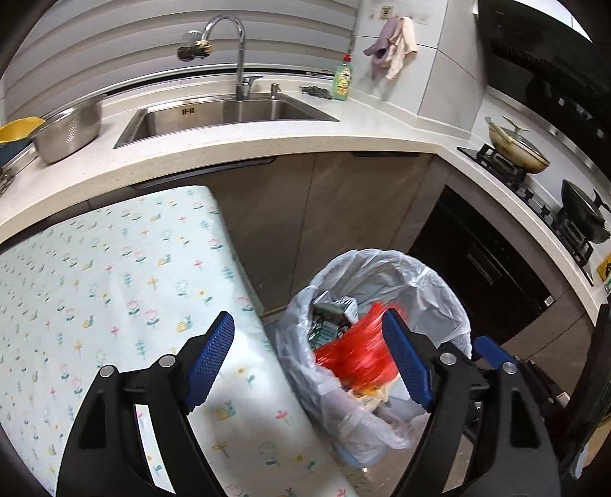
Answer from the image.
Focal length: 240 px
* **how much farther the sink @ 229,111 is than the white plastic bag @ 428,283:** 0.405 metres.
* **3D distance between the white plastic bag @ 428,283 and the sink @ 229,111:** 0.821 metres.
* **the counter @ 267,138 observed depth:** 0.409 metres.
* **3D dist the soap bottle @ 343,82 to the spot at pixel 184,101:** 0.627 metres.
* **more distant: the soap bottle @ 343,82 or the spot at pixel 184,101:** The soap bottle @ 343,82.
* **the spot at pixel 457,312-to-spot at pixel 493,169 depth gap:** 0.382 metres.
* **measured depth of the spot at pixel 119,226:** 0.285 metres.
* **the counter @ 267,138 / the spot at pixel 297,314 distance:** 0.332 metres.
